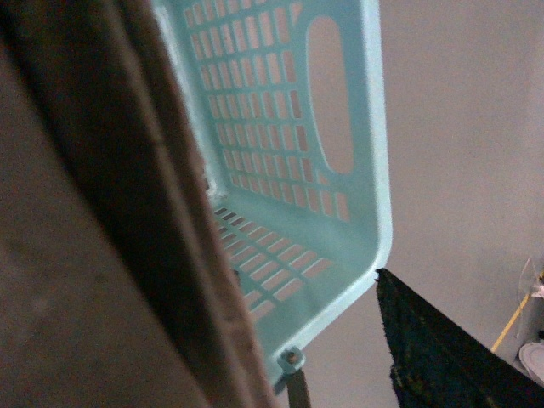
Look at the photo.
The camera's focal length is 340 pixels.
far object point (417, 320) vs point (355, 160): point (355, 160)
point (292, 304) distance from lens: 25.4 cm
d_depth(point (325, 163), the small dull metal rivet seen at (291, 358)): 4.7 cm
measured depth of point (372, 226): 26.2 cm
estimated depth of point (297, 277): 27.4 cm
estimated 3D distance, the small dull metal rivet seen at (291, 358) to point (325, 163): 14.7 cm
